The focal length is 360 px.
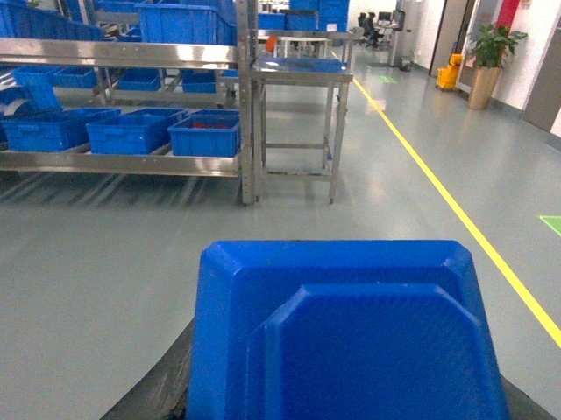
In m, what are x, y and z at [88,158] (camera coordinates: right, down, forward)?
(-1.071, -0.321, 1.882)

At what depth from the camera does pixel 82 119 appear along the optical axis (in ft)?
6.802

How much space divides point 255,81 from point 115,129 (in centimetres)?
78.5

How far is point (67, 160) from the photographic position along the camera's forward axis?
6.192ft

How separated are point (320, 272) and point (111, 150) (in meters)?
2.125

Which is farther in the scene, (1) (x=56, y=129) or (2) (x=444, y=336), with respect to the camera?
(1) (x=56, y=129)

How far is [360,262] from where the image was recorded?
64 millimetres

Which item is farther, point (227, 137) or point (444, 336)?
point (227, 137)

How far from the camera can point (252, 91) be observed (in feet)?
6.594

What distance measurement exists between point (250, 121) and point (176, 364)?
1.932m

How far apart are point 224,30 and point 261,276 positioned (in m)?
2.021

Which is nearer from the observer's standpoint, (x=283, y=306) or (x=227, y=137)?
(x=283, y=306)

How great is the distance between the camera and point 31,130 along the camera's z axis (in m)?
1.911

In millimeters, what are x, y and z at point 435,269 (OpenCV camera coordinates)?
(27, 9, 65)

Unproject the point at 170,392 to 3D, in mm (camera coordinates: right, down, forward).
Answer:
(-21, 32, 64)

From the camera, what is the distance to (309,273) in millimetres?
63

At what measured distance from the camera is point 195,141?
6.152 ft

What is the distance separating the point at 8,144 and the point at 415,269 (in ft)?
8.322

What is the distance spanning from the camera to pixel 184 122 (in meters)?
2.110

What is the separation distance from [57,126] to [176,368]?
2262mm

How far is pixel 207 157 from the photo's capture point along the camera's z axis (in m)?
1.886
